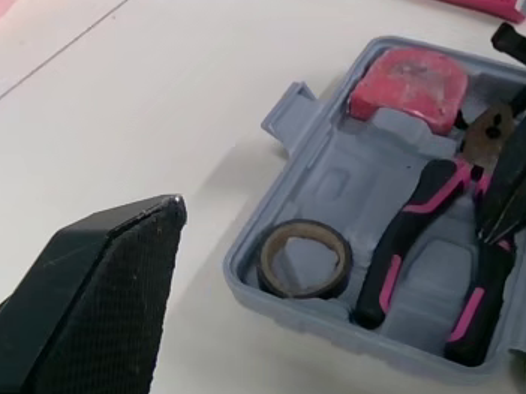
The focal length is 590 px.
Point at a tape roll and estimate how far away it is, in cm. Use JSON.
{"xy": [316, 231], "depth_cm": 27.3}
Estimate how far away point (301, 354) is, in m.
0.242
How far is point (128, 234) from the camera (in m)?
0.078
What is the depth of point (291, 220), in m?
0.277
